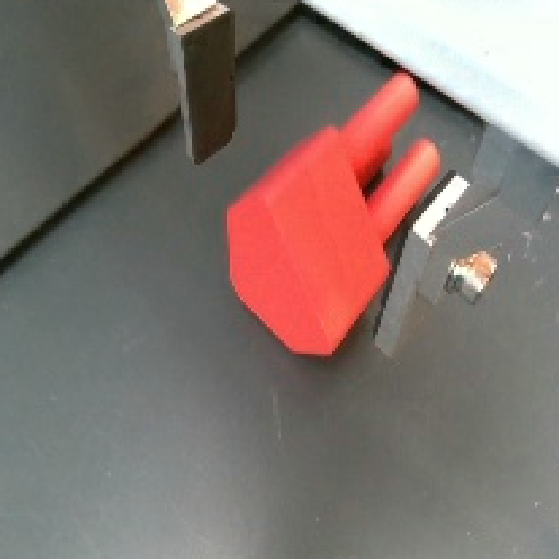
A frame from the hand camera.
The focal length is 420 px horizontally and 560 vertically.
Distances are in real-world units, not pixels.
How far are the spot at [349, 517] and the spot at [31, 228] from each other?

Around 17.8 centimetres

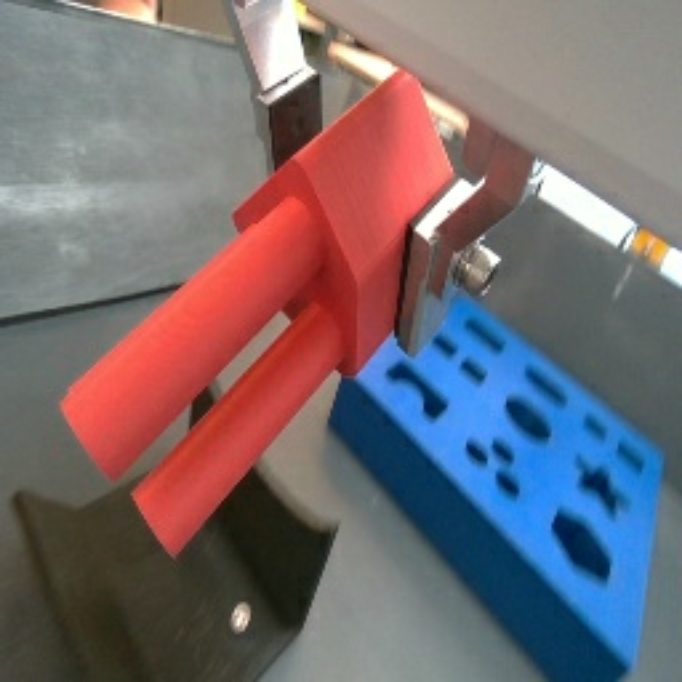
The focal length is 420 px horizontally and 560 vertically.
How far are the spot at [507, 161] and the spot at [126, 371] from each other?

Around 9.5 centimetres

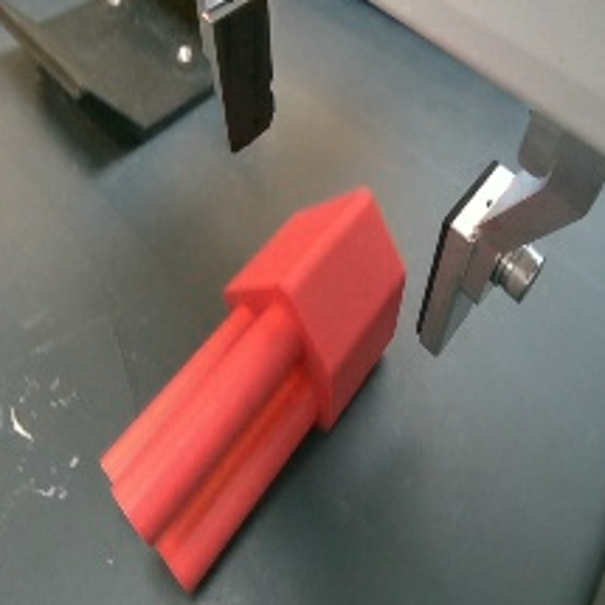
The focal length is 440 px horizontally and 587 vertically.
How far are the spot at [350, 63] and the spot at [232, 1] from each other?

Around 15.5 centimetres

